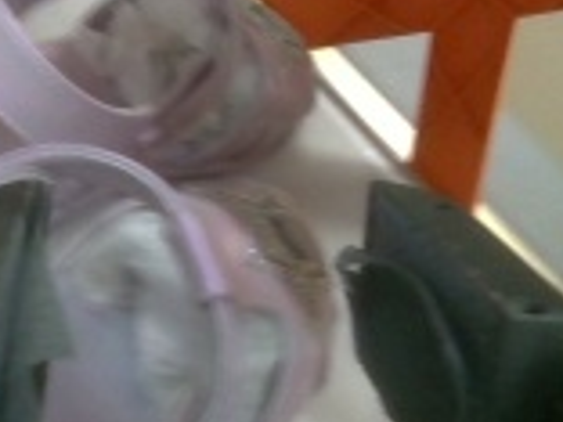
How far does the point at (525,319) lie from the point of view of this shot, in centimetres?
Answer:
7.6 cm
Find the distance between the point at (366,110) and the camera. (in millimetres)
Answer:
380 mm
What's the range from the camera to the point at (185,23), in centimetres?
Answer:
22.2 cm
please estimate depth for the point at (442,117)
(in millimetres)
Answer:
348 mm
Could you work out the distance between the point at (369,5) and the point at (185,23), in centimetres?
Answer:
14.3 cm
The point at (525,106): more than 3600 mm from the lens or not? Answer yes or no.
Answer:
No
